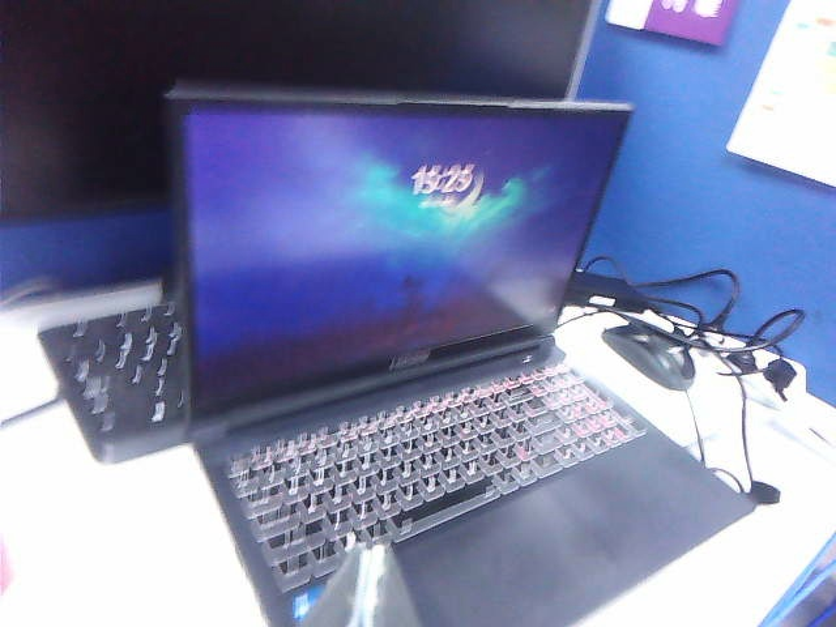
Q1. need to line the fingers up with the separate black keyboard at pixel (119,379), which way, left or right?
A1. Going by the photo, left.

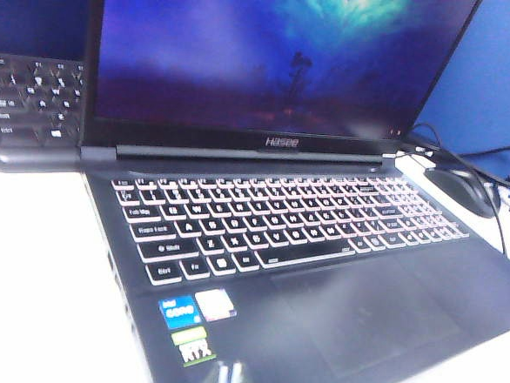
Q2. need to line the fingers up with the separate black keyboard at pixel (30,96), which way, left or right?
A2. Going by the photo, left.

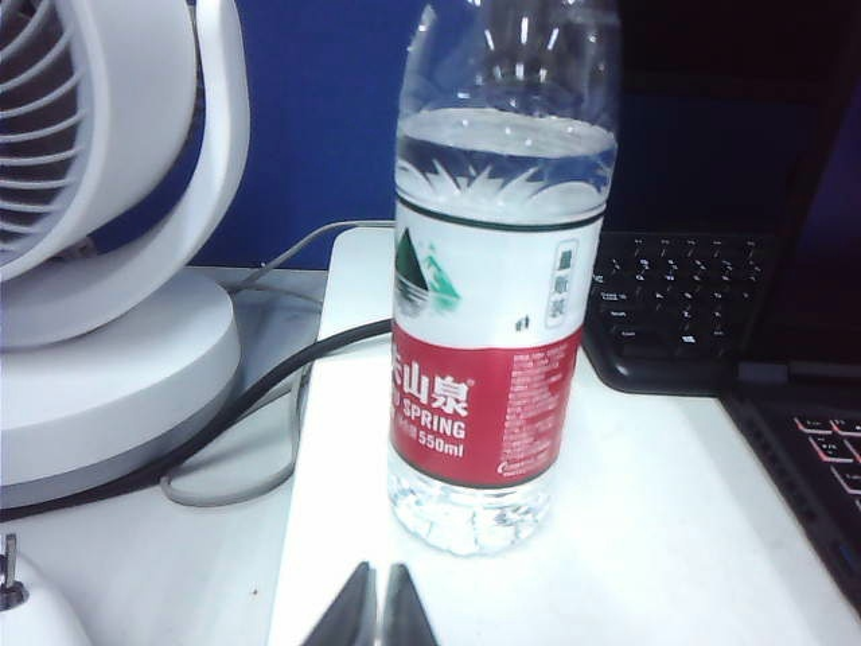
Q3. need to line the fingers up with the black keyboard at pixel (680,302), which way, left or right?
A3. Going by the photo, right.

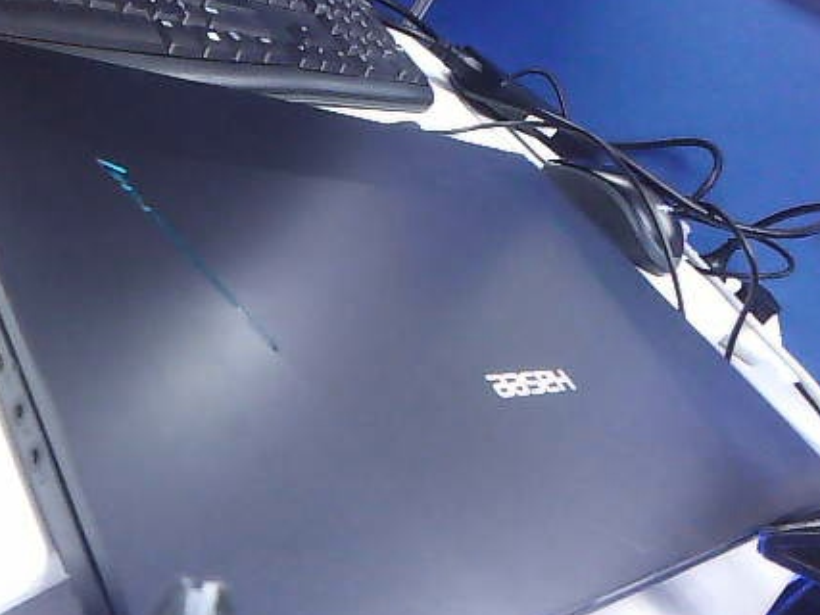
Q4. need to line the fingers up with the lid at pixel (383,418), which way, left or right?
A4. Going by the photo, right.

